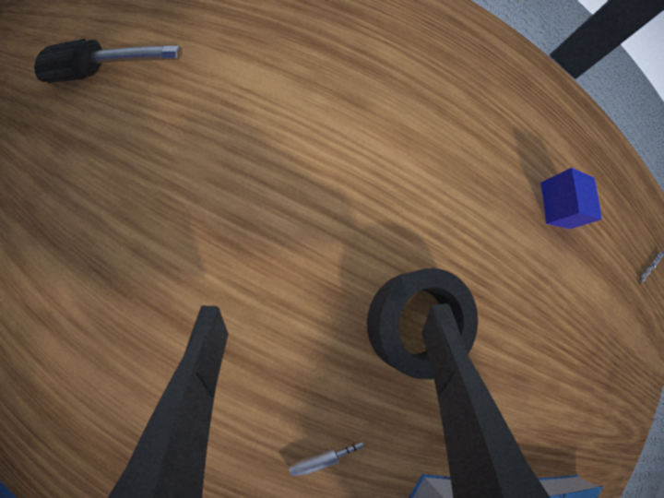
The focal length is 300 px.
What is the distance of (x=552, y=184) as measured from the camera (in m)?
0.159

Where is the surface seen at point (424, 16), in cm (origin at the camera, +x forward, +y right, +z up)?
(18.2, 7.3, 18.4)

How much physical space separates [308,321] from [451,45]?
21.6 cm

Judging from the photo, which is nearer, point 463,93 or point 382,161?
point 382,161

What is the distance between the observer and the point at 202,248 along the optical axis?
0.129 m

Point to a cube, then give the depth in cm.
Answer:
(571,199), 14.3 cm

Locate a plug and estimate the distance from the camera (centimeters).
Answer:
[321, 460], 11.4 centimeters

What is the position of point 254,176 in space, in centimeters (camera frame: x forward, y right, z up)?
(13.8, -3.7, 3.4)

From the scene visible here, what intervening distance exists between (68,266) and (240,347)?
0.102 metres

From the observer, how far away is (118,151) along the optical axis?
12.8 centimetres

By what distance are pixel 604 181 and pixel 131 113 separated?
366 millimetres

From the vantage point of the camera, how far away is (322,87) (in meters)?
0.153

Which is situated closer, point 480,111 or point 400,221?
point 400,221

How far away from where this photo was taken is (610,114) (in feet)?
4.637

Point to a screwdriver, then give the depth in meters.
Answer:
(89, 57), 0.116 meters

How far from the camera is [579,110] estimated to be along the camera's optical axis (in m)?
0.202

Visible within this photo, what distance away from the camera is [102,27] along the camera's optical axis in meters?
0.137

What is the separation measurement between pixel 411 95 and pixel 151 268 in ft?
0.561

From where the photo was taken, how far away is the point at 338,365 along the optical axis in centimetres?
13.0
